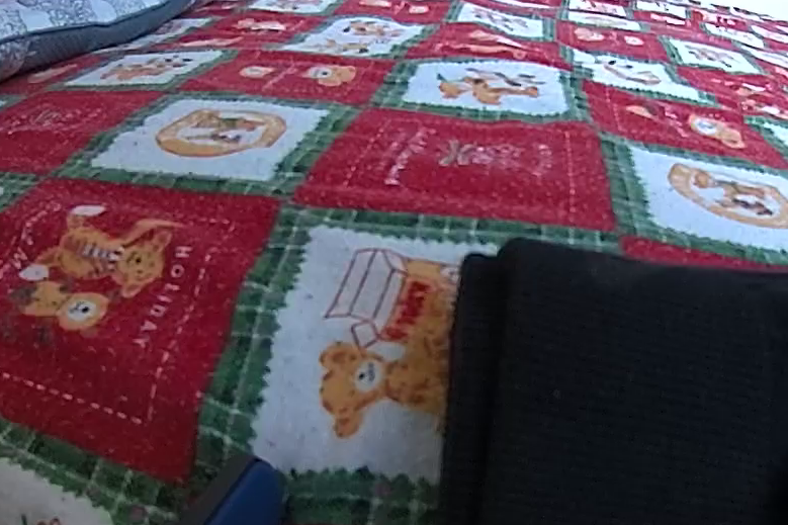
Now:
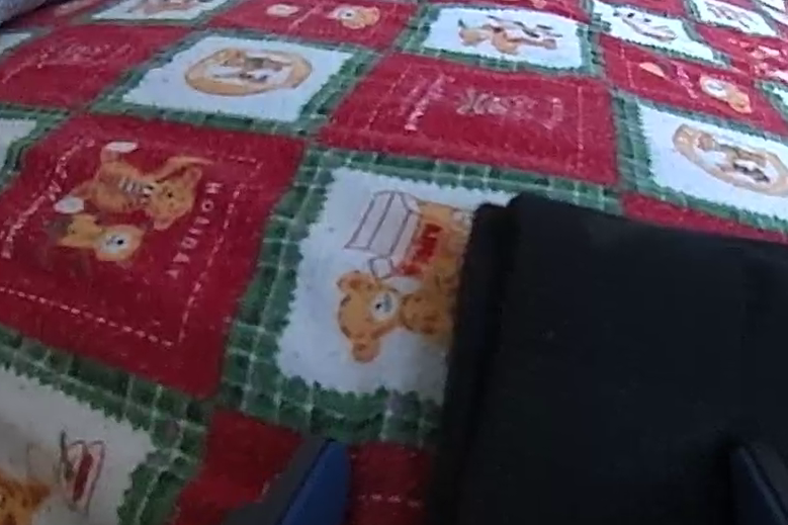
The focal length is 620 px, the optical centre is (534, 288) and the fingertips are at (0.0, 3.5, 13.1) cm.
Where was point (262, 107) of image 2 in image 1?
[235, 167]
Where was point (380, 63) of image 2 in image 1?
[358, 118]
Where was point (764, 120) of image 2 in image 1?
[758, 154]
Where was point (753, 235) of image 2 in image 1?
[762, 270]
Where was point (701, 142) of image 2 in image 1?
[697, 179]
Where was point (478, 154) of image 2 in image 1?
[465, 206]
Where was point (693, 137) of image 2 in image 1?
[688, 175]
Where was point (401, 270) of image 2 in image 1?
[385, 335]
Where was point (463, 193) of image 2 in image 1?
[450, 247]
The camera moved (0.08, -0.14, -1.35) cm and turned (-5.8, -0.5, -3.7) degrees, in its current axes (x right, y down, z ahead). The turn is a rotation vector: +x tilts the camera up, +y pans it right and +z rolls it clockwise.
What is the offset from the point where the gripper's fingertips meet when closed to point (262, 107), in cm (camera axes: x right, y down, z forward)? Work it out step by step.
In image 1: (235, 167)
Lens distortion: too large to triangulate
Estimated depth: about 19.1 cm
Right of the camera: about -9.3 cm
Down from the camera: about -6.2 cm
Offset = (right, down, depth) - fingertips = (-9.3, -6.2, 19.1) - (0.0, 3.5, 13.1) = (-9.3, -9.7, 6.0) cm
Between the fingers? no
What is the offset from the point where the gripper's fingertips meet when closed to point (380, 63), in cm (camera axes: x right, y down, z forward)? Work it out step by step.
In image 1: (358, 118)
Lens distortion: too large to triangulate
Estimated depth: about 23.7 cm
Right of the camera: about -6.3 cm
Down from the camera: about -9.2 cm
Offset = (right, down, depth) - fingertips = (-6.3, -9.2, 23.7) - (0.0, 3.5, 13.1) = (-6.3, -12.7, 10.6) cm
Between the fingers? no
